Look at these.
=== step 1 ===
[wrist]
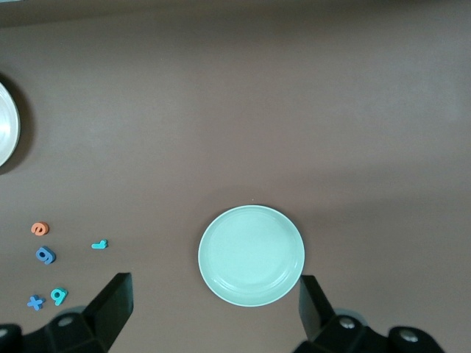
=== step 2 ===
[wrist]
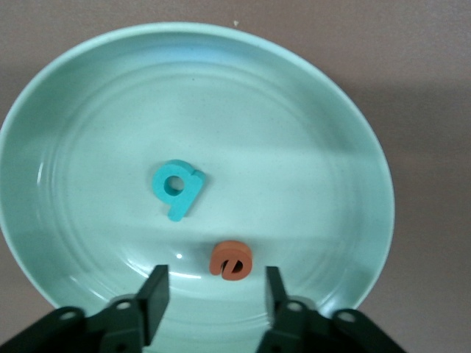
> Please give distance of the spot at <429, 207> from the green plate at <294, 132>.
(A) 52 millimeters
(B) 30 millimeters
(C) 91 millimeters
(C)
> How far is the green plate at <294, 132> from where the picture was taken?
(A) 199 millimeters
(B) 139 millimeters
(B)
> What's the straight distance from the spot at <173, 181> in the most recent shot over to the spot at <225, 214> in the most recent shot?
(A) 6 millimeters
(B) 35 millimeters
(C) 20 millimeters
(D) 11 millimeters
(B)
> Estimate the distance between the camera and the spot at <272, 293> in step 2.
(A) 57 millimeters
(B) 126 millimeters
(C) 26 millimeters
(B)
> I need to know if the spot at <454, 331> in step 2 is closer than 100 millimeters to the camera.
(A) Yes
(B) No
(B)
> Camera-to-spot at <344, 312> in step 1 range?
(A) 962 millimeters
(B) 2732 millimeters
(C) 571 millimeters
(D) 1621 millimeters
(C)
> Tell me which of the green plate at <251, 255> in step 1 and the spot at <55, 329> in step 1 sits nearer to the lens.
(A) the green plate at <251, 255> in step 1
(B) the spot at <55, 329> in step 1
(B)
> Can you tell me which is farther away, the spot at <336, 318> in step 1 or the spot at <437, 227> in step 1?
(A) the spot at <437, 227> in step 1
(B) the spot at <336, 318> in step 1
(A)
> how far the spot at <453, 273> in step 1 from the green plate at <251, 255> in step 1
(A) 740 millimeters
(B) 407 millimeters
(B)
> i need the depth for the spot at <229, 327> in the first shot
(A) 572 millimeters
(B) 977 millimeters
(A)
